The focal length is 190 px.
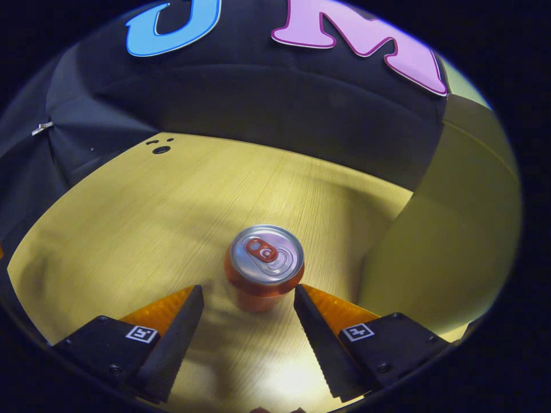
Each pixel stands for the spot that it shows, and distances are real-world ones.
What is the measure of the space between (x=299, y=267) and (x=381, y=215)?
306 millimetres

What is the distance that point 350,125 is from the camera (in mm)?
356

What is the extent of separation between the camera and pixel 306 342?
15.1 cm

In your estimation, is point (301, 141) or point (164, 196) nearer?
point (164, 196)

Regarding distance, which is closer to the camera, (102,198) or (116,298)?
(116,298)

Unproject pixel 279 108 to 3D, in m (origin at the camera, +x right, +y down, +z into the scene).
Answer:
(0.018, -0.255, 0.372)

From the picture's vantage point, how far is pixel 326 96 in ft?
1.012

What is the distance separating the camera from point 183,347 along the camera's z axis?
67 millimetres

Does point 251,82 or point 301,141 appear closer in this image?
point 251,82

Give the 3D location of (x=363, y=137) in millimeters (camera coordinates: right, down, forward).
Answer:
(210, -181, 370)

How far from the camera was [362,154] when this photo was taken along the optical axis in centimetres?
41.4

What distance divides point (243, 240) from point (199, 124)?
0.513 m

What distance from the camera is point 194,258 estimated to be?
21.7 cm

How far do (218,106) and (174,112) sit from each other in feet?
0.548

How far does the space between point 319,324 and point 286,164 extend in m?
0.401

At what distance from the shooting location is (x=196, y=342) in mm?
132

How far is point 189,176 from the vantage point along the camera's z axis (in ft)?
1.166

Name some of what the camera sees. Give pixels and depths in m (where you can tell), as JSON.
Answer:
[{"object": "pale yellow-green garbage bin", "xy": [453, 246]}, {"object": "pop can", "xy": [265, 267], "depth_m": 0.114}]
